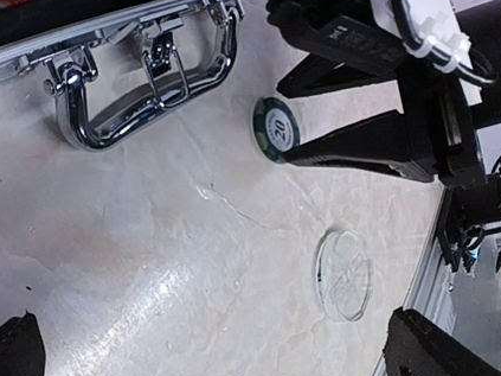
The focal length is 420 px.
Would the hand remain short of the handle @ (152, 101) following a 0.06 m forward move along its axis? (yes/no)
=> Yes.
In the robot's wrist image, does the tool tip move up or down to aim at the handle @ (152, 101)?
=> up
